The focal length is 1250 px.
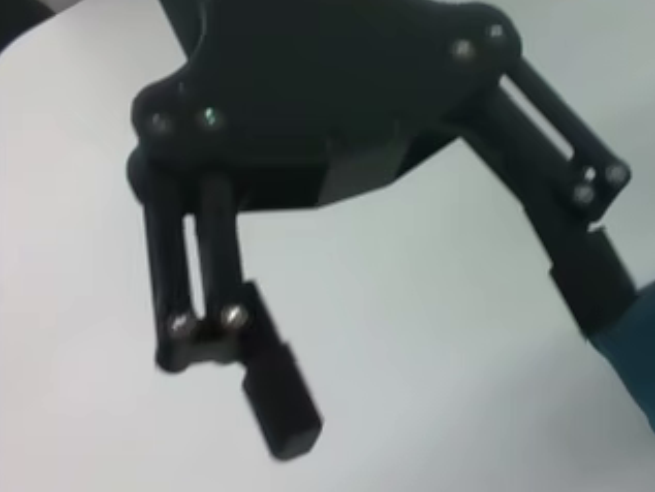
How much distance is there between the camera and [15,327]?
1.894 ft

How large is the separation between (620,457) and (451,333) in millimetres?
87

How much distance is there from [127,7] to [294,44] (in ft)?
1.76

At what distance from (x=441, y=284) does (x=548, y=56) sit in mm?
118

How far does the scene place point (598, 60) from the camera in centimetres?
49.5

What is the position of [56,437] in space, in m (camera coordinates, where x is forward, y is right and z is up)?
(0.506, -0.104, -0.074)

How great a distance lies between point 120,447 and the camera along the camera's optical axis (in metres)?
0.48

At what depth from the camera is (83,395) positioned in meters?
0.52

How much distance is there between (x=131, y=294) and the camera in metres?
0.56

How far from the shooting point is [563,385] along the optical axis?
40.5cm

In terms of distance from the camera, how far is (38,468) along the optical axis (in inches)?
19.61

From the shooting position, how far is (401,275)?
0.48 meters

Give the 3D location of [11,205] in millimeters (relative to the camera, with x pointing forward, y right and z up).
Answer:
(659, -159, 21)

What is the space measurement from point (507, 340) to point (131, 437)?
0.15 m

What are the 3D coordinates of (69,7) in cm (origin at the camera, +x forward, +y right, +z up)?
(82.2, -16.4, 15.3)

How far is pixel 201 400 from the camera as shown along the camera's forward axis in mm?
476
